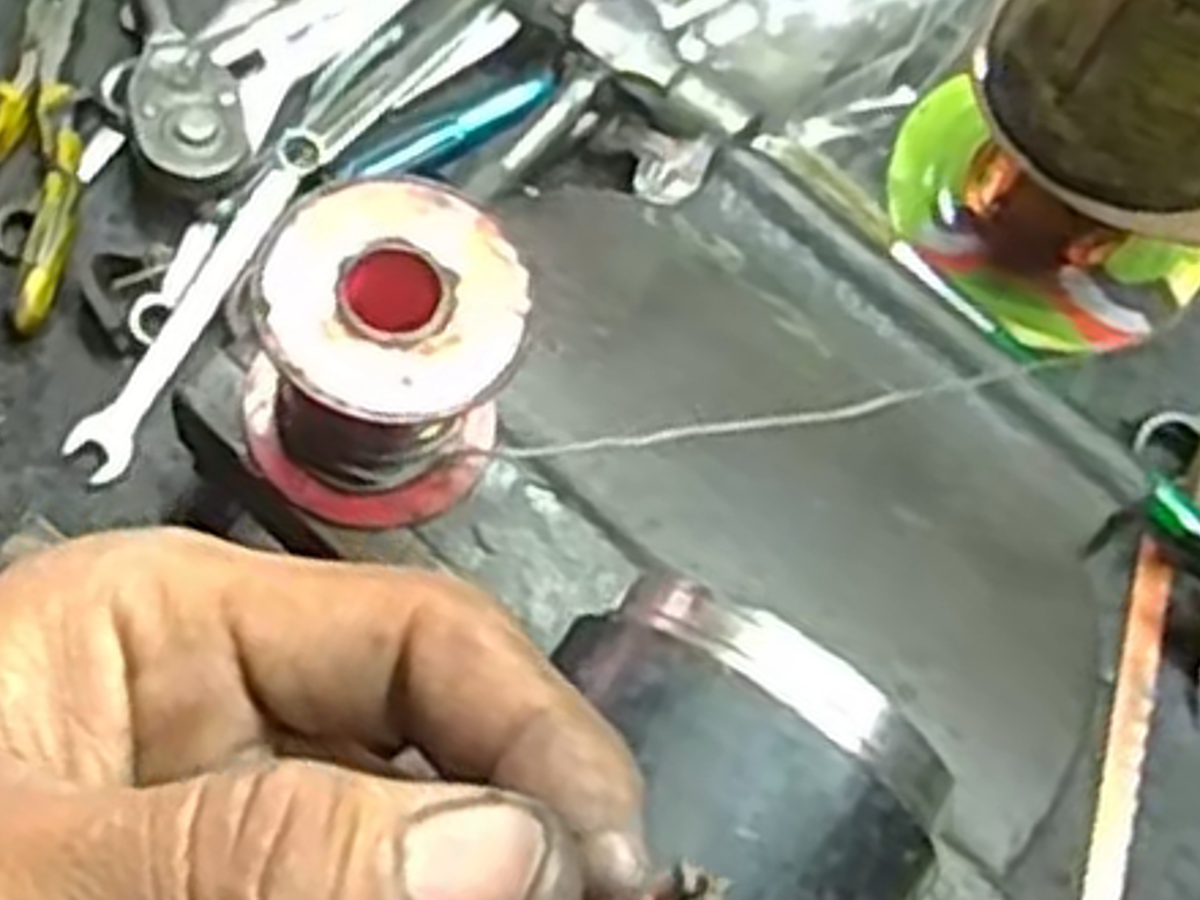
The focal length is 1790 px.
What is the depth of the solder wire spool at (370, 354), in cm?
36.3
